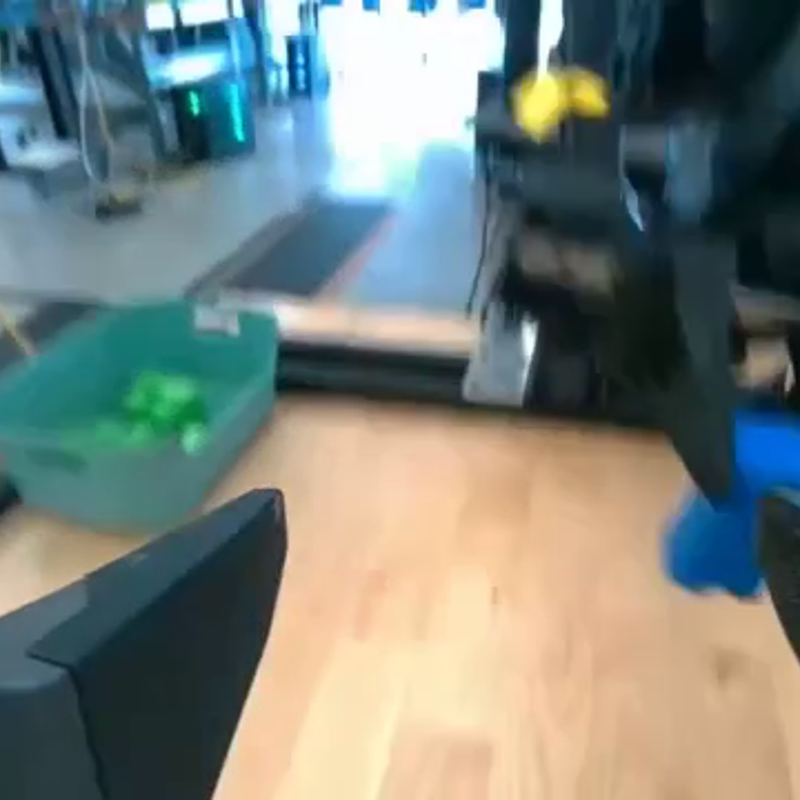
tool tip to the blue block @ 790,445, distance please
A) 0.192 m B) 0.124 m
Answer:
B
